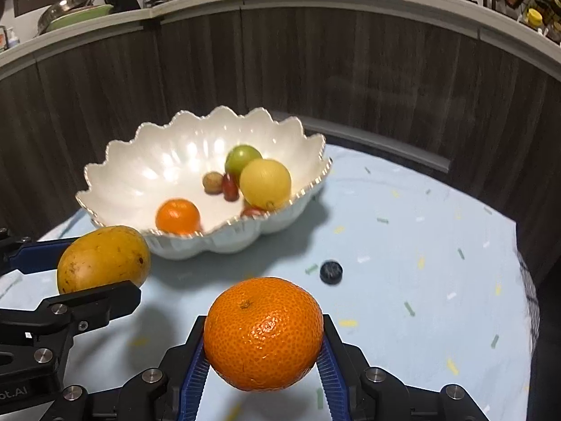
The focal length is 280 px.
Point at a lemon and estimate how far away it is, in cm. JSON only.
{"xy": [264, 177], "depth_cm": 27.3}
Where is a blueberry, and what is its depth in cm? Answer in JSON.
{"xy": [332, 271], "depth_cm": 24.0}
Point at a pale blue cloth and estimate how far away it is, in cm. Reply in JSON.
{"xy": [430, 293], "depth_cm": 22.4}
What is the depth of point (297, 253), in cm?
27.0
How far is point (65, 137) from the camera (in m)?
0.641
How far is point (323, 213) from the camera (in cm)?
31.1
